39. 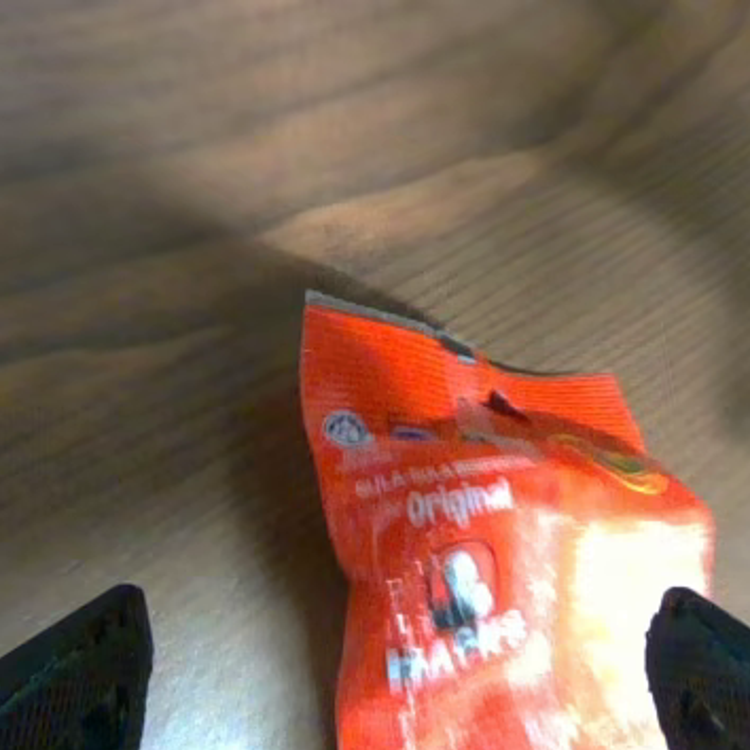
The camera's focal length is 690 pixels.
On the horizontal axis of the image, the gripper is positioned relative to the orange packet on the left.
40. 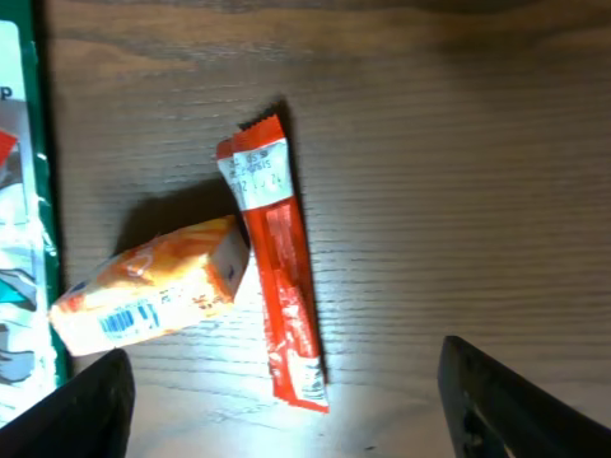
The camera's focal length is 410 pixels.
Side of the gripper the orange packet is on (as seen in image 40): left
